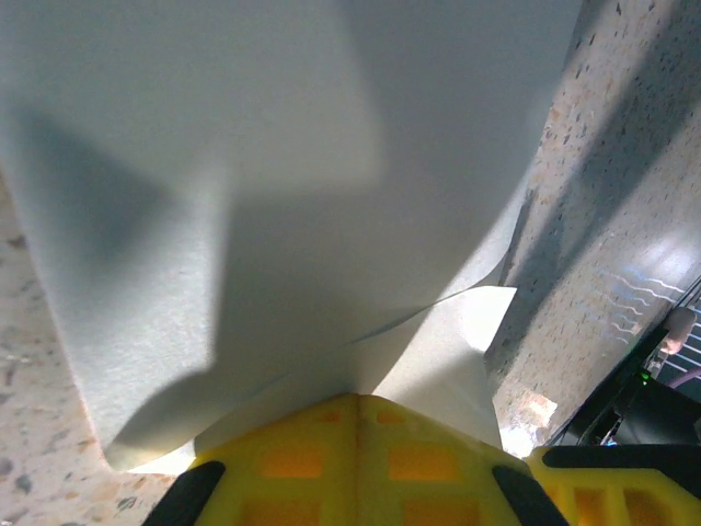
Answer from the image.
Need depth of the surface at (553,285) from the camera. Roughly 6.0 in
Could you estimate how much farther the surface at (561,503) is from the camera than the surface at (273,382)? Roughly 1.3 in
Which one is deeper in the image, the surface at (675,94) or the surface at (461,454)? The surface at (675,94)
For this image, is the surface at (172,447) less than 1 in away from the camera? True or false? False
At what distance from the camera does the surface at (272,397) appear? Roughly 2.9 in
Kindly provide the distance between the surface at (553,285) and the surface at (461,454). Roughly 4.1 in
